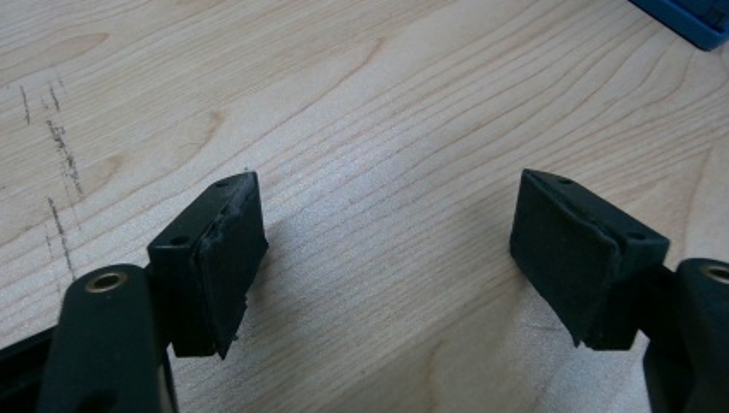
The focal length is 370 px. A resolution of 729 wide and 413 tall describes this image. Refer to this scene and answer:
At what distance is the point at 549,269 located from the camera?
79 millimetres

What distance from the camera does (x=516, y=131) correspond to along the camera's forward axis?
123 mm

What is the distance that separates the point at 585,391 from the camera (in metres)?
0.090

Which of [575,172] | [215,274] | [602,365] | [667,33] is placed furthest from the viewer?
[667,33]

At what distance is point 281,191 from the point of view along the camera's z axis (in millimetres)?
113

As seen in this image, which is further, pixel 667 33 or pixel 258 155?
pixel 667 33

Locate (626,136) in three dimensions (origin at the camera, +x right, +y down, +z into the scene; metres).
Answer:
(0.086, -0.023, 0.122)

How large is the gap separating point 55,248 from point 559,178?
134 mm

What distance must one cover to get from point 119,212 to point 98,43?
74mm

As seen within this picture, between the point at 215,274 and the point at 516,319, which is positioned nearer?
the point at 215,274

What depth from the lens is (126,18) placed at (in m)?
0.144

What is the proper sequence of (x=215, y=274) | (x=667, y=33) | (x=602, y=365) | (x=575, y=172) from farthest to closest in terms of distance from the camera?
(x=667, y=33) > (x=575, y=172) > (x=602, y=365) > (x=215, y=274)

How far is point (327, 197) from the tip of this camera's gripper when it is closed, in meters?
0.017

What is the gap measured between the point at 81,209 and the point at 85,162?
17mm

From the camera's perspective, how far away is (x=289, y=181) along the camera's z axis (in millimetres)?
114

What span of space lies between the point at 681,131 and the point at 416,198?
93mm

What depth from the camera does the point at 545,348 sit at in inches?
3.72

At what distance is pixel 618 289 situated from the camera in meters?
0.064

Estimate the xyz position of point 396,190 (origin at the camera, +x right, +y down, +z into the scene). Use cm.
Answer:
(1.0, -0.5, 11.3)

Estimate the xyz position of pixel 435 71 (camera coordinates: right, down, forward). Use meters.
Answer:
(0.025, -0.048, 0.133)

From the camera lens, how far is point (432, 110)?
126 millimetres

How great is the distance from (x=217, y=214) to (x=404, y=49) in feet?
0.322

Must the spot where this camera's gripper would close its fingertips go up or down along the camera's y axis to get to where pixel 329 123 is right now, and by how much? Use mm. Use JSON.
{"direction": "up", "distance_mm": 23}

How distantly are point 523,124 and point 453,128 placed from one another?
0.024m

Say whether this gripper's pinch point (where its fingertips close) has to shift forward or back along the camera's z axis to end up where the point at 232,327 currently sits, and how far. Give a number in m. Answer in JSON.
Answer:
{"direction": "back", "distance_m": 0.032}

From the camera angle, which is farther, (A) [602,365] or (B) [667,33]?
(B) [667,33]

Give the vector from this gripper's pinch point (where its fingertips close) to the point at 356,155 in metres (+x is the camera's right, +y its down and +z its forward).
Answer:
(-0.007, -0.011, 0.011)
